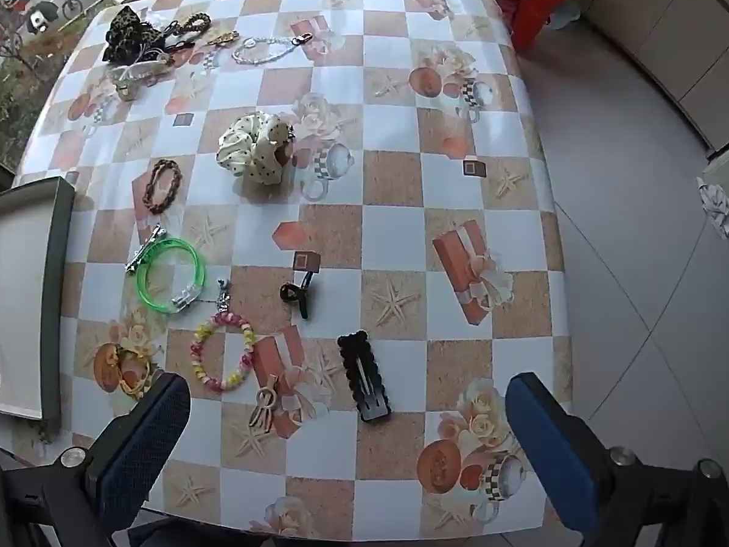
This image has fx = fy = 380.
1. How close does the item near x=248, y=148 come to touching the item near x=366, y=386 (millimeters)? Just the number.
165
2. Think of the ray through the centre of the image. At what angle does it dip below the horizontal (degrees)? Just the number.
75
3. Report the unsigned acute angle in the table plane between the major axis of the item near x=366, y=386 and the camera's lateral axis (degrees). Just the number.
71
